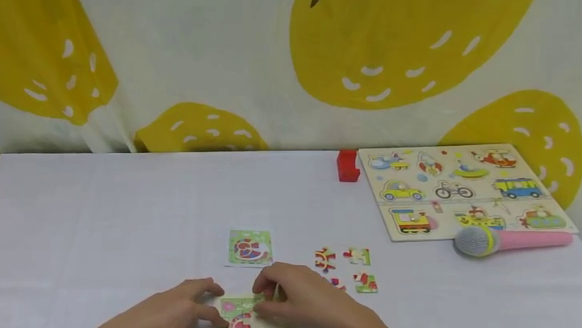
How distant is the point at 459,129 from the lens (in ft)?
2.562

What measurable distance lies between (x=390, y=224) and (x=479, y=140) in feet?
0.974

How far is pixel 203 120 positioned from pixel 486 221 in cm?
51.0

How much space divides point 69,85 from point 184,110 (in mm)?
194

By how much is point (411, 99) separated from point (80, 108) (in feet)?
1.866

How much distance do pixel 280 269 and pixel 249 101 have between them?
1.069 feet

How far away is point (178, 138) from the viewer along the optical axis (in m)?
0.706

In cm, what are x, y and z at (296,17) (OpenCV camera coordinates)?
(0.3, -21.7, 54.7)

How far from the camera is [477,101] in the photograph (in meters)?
0.726

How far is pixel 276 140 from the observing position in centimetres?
73.3

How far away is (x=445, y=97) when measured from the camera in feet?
2.340

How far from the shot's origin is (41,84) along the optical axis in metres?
0.566

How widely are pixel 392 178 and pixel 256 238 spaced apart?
28.0 cm

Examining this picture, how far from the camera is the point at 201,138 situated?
2.401 feet

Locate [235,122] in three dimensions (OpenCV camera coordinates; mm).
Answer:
(-103, -85, 696)

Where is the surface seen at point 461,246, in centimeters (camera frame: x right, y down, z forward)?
(25.2, 14.0, 61.1)

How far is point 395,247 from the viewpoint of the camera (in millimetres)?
622

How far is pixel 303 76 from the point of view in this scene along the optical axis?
2.045ft
